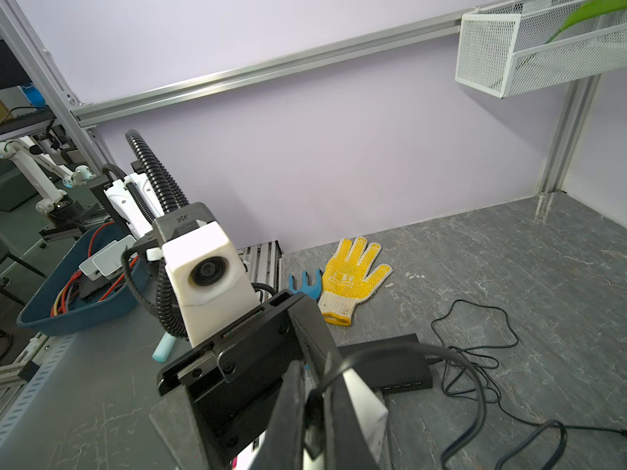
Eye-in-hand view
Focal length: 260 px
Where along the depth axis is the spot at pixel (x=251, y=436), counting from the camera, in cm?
approximately 18.0 cm

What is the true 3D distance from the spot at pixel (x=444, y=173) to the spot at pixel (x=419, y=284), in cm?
approximately 29.4 cm

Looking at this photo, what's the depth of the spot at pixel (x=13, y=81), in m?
approximately 0.527 m

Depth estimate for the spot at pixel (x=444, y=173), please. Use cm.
approximately 65.4 cm

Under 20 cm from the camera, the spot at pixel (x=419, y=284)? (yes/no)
no

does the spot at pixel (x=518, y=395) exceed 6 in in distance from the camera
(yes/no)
yes

